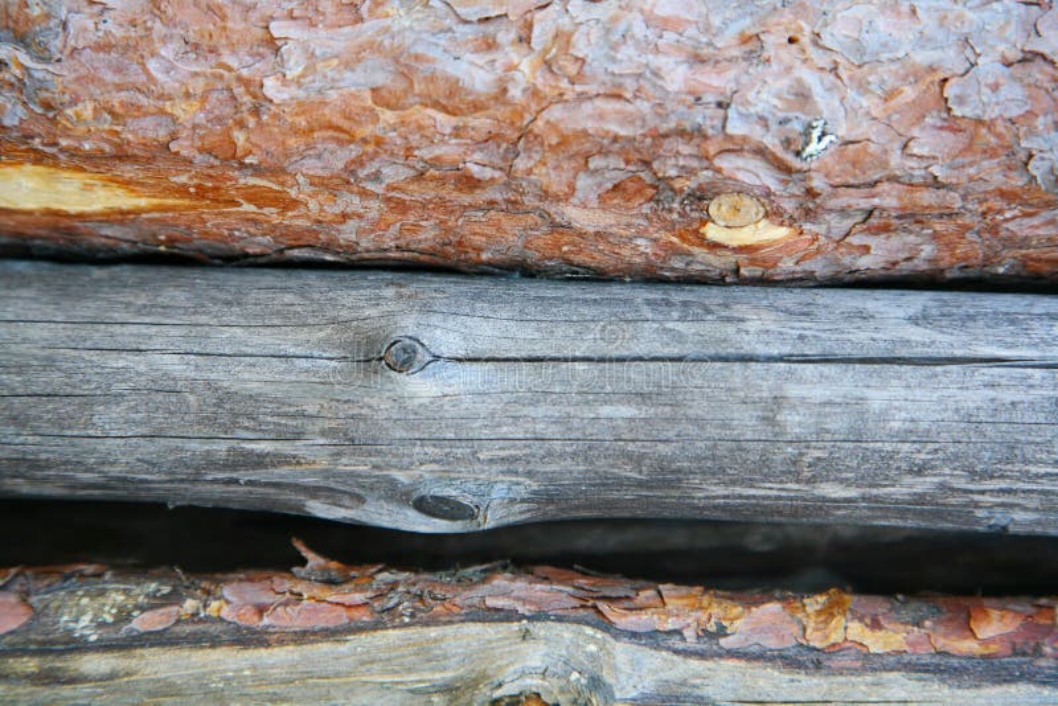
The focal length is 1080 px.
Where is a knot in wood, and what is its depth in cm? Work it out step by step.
Position in the image: (445, 508)
Edges: (411, 501), (476, 513)
Size in the image = sqrt((476 - 411)^2 + (513 - 501)^2) = 66 px
Physical size ≈ 3.1 cm
Distance = focal length * physical size / size in the image = 1080 * 3.1 / 66 = 50.7 cm
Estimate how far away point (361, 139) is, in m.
0.470
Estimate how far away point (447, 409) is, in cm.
49.2
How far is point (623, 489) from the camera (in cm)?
50.5
